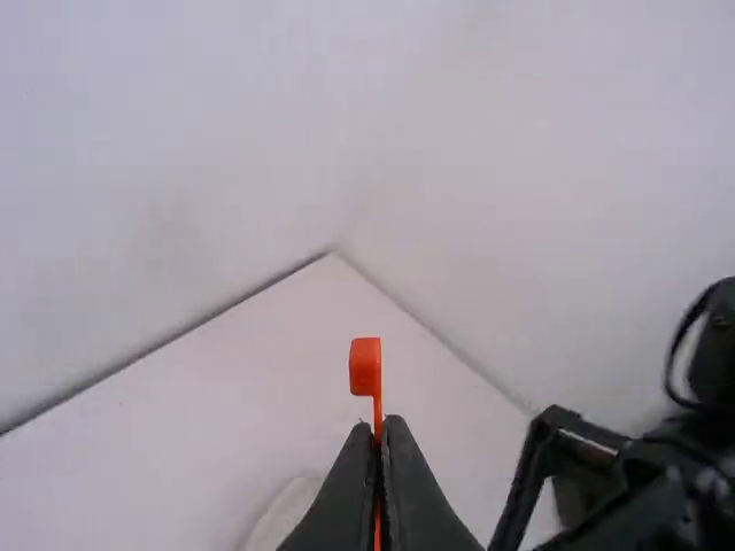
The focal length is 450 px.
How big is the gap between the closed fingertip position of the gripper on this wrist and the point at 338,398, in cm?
66.0

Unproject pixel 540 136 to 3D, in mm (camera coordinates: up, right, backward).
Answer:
(274, 310, -849)

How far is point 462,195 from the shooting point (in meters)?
0.941

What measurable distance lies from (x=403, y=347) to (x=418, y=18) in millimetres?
610

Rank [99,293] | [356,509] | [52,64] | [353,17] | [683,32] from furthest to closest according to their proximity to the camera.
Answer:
[683,32] > [353,17] > [99,293] > [52,64] > [356,509]

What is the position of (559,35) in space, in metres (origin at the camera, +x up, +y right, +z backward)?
(0.434, 0.323, -0.787)

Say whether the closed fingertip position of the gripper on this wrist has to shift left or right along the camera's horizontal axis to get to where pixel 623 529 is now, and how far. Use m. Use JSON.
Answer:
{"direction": "right", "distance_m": 0.091}

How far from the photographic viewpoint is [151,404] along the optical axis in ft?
1.780

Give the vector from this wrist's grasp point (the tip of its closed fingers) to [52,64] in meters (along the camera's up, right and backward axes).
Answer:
(0.166, -0.199, -0.176)

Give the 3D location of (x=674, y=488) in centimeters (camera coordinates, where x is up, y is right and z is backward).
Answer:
(-8.0, 11.4, -17.0)

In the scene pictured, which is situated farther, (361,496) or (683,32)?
(683,32)

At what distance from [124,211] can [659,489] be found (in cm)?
44.0

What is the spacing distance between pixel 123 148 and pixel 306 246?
562mm

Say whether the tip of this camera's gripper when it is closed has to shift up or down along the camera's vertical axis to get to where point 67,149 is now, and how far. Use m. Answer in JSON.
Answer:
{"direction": "up", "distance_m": 0.127}

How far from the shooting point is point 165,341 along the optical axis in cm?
62.4

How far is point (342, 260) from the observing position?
1.092 meters

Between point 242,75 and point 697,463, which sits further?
point 242,75

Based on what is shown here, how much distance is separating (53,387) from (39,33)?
1.267ft

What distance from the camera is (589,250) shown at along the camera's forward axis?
2.885 ft

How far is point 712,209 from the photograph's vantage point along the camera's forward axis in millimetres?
780

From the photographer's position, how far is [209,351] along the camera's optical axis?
0.654 m

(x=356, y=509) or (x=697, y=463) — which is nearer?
(x=356, y=509)

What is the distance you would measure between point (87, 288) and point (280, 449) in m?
0.313

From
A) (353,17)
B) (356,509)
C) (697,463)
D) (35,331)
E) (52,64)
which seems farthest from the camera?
(353,17)

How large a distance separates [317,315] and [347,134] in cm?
34.2

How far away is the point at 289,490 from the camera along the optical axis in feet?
1.770

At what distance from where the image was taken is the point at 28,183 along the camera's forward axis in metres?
0.308
